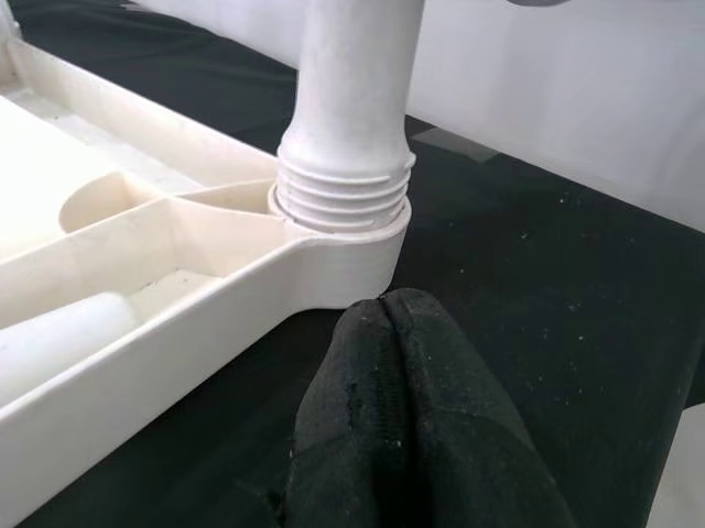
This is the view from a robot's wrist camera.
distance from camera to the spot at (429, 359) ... 68 millimeters
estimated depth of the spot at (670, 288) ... 255 millimeters
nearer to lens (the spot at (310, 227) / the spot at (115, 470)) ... the spot at (115, 470)
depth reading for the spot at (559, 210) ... 311 millimeters
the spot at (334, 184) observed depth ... 169 millimeters
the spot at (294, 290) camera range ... 184 millimeters
